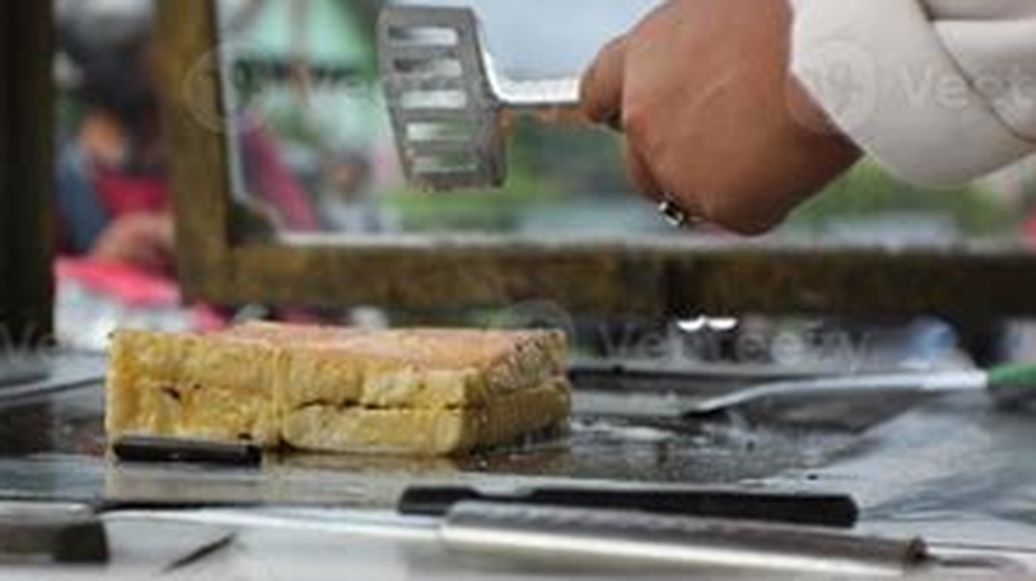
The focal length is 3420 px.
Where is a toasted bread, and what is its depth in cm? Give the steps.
Pixel: (341, 386)
Edges: (110, 386), (568, 390)
Span in the image = sqrt((568 - 110)^2 + (390 - 386)^2) = 458 px
Real span: about 18.4 cm
Depth = focal length * real span / span in the image = 3420 * 18.4 / 458 = 137.4 cm
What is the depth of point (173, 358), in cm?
137.9
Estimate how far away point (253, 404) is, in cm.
137.3
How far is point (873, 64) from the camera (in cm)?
116.7
